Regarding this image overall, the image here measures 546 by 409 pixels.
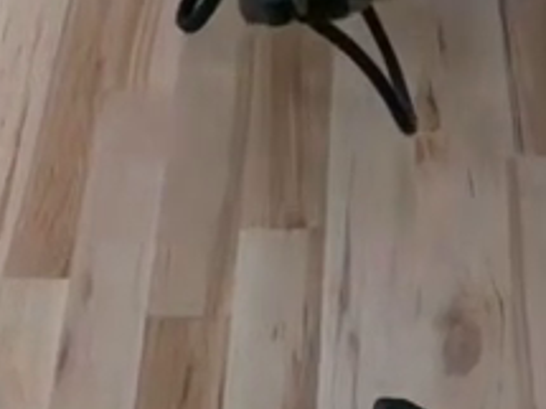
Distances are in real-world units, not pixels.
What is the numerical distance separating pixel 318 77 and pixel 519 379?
196mm

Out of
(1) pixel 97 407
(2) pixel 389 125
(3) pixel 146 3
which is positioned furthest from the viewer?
(3) pixel 146 3

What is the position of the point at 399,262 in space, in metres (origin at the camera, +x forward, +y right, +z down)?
(0.417, 0.061, 0.030)

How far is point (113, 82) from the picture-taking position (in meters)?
0.487

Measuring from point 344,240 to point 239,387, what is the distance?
3.64 inches

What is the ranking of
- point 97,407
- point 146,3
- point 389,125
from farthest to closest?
1. point 146,3
2. point 389,125
3. point 97,407

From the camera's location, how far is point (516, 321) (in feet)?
1.305

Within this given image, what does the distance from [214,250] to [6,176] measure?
133 mm

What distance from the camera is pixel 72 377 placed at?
402 millimetres

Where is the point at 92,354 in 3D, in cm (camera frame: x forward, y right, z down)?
(40.7, -9.2, 7.6)

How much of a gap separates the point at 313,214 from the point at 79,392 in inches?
5.92

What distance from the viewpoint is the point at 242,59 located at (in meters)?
0.486

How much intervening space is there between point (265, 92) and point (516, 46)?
136 mm

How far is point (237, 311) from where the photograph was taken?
0.412 meters

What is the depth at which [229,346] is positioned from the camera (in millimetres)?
404

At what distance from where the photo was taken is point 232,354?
40.2 cm

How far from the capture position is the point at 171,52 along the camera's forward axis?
49.4 cm

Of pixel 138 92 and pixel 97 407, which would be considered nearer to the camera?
pixel 97 407

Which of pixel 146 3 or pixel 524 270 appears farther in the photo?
pixel 146 3

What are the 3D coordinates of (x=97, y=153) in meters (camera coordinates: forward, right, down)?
(0.465, -0.100, -0.028)

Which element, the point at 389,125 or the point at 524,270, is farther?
the point at 389,125

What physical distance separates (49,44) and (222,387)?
9.65 inches

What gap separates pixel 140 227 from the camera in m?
0.439
